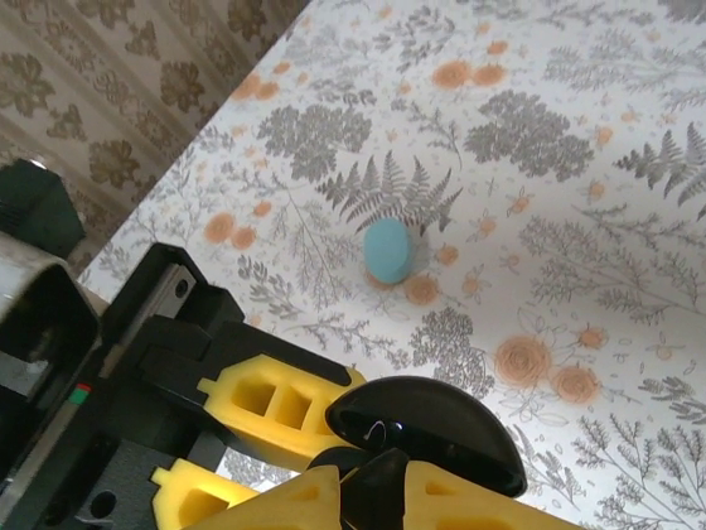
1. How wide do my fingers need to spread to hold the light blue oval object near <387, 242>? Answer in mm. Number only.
43
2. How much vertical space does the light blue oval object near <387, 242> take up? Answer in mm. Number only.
26
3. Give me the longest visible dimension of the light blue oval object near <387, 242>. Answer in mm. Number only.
60
